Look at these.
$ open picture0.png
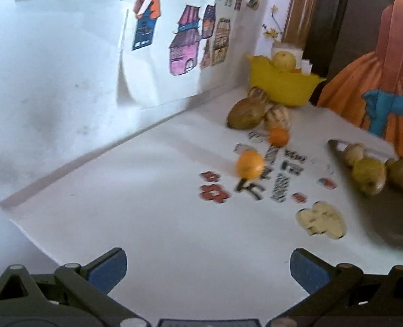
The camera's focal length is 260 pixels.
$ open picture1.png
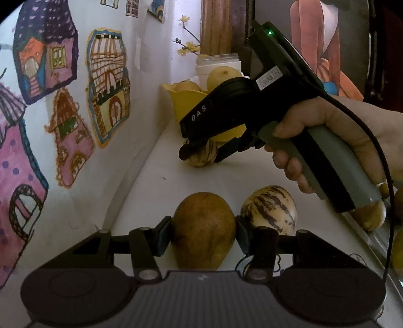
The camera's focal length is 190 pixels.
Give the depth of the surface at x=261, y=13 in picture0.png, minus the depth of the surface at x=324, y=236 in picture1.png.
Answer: 45.8 cm.
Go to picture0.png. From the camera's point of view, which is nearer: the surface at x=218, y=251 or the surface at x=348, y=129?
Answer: The surface at x=218, y=251.
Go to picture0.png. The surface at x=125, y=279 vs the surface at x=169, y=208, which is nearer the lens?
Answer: The surface at x=125, y=279.
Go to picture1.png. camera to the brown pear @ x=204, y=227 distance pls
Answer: 11.6 cm.
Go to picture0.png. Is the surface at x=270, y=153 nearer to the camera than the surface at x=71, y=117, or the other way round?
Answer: The surface at x=71, y=117.
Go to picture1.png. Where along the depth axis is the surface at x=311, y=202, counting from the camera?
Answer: 21.5 cm.
